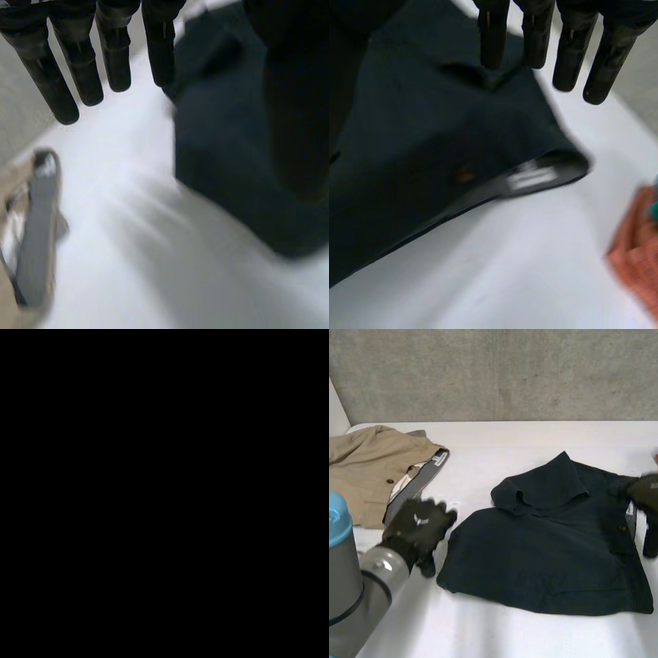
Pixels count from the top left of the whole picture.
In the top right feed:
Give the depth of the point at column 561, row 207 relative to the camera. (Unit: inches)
13.3
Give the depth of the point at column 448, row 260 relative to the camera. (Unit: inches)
9.0
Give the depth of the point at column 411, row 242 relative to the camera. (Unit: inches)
8.6
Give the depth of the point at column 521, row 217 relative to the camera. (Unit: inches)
11.6
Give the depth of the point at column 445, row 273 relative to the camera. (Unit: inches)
8.7
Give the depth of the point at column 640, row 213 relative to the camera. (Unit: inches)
15.2
